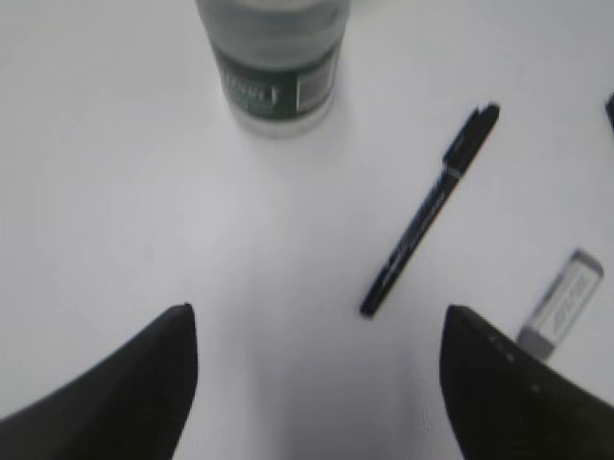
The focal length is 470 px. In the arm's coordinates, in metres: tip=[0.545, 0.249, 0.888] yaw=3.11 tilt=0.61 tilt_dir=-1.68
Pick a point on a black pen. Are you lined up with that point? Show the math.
Black pen: pixel (472, 136)
Where the gripper would land if lowered vertically: (299, 332)
Gap right in the picture ≈ 0.090 m
Gap up in the picture ≈ 0.102 m
Picture right, in the arm's axes = (cos(yaw), sin(yaw)) = (cos(3.11), sin(3.11)) = (-1.000, 0.032)
Picture up, in the arm's axes = (-sin(yaw), cos(yaw)) = (-0.032, -1.000)
Move = gap right · picture right + gap up · picture up = 0.090 · (-1.000, 0.032) + 0.102 · (-0.032, -1.000) = (-0.093, -0.099) m
Target = tip + move = (0.545, 0.249) + (-0.093, -0.099) = (0.452, 0.150) m
Length of the move = √((-0.093)² + (-0.099)²) = 0.136 m
Lined up (within 0.02 m)? 0.136 ≥ 0.02, so no
